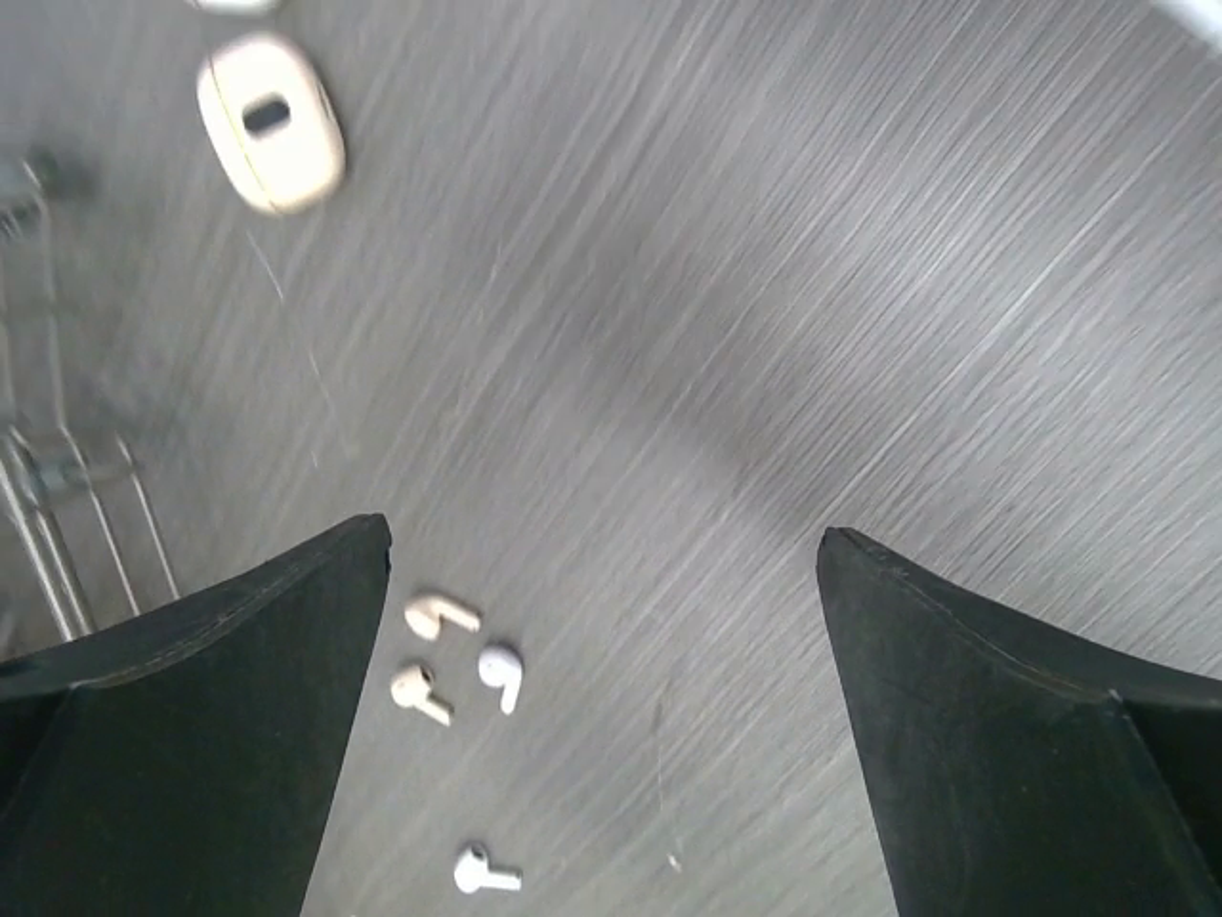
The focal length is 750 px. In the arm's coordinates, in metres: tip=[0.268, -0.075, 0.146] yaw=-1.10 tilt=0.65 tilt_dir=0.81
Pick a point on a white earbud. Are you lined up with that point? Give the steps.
White earbud: at (499, 660)
Spot straight below the gripper: (696, 413)
Offset right in the picture ≈ -0.078 m
Offset up in the picture ≈ -0.109 m
Picture right, in the arm's axes = (cos(yaw), sin(yaw)) = (cos(-1.10), sin(-1.10)) = (0.454, -0.891)
Picture up, in the arm's axes = (-sin(yaw), cos(yaw)) = (0.891, 0.454)
Move = offset right · picture right + offset up · picture up = -0.078 · (0.454, -0.891) + (-0.109) · (0.891, 0.454) = (-0.133, 0.020) m
Target = tip + move = (0.268, -0.075) + (-0.133, 0.020) = (0.135, -0.055) m
Distance to move = √((-0.133)² + 0.020²) = 0.134 m
Lined up (within 0.02 m)? 0.134 ≥ 0.02, so no
